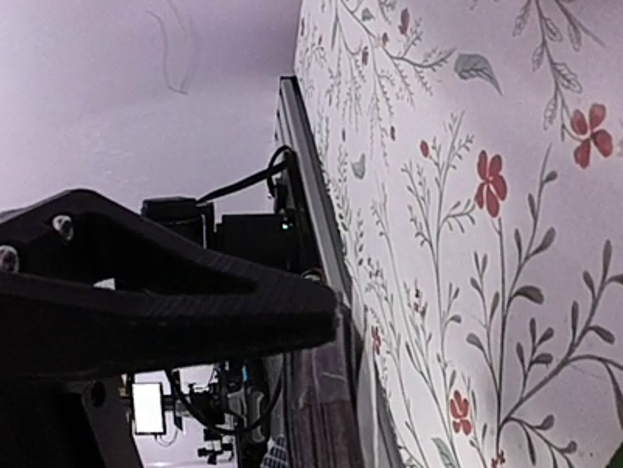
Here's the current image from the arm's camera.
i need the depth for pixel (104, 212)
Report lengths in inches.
4.7 inches

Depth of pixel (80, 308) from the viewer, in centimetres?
7.9 centimetres

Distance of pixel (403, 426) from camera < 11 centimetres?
No

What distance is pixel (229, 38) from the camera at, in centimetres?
52.3 centimetres

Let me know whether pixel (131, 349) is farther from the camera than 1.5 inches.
Yes

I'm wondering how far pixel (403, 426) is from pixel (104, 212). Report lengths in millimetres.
160 millimetres

